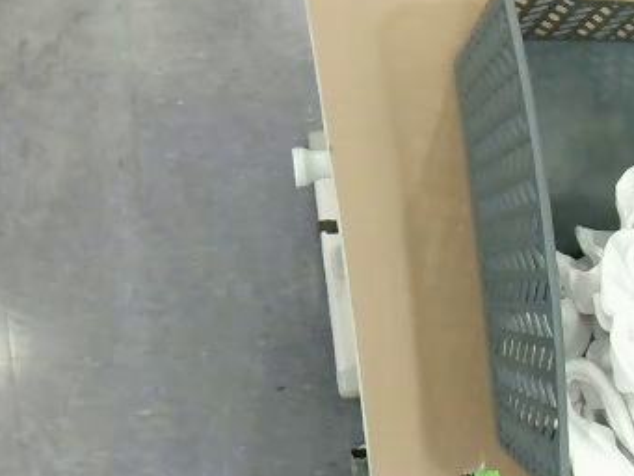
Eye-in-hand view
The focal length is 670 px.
Query: Let me know whether the grey floor @ (30, 224) is farther from the camera than 2 feet.
Result: yes
Query: Under 2 feet from the camera, the surface at (330, 339)?
Result: no
Query: Is the surface at (112, 439) in excess of 3 feet from the lens?
Result: yes
Query: Where along the depth axis is the surface at (220, 82), counting from the camera? A rough figure will do.
Result: 4 feet
Query: In this picture, how far from the camera is the surface at (298, 47)? A rough figure will do.
Result: 4 feet
Query: What's the distance from my viewpoint to the surface at (285, 462)? A rough figure will do.
Result: 4 feet
Query: How far away does the surface at (151, 365) sit from the point where this was shot? A rough figure will do.
Result: 4 feet
Query: Check whether the distance from the camera to the surface at (21, 185) exceeds 3 feet.
Result: yes
